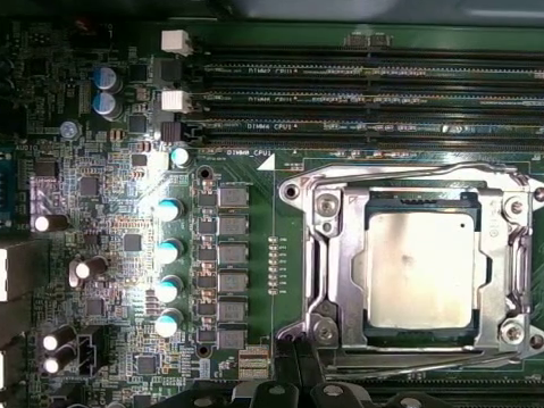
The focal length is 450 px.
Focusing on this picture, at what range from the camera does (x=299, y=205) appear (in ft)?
0.54

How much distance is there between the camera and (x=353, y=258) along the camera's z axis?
163 millimetres

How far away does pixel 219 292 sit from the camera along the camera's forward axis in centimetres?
16.4

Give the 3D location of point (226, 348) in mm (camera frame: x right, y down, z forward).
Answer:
(-16, 52, 162)

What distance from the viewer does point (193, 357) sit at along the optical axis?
0.554 ft

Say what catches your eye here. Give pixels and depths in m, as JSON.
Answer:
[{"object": "silvery cpu cover", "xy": [331, 263], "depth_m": 0.163}]

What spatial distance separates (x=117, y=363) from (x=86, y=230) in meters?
0.05

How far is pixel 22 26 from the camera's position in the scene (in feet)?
0.54

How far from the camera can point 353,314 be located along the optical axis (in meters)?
0.16

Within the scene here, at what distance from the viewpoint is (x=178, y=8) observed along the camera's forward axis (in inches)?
6.30

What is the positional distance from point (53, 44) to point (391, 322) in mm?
161

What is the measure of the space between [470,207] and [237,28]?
10.8cm

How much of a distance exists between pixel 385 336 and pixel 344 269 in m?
0.03

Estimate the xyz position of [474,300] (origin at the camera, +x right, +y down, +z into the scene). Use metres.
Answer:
(0.074, 0.035, 0.164)

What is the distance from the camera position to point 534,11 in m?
0.16
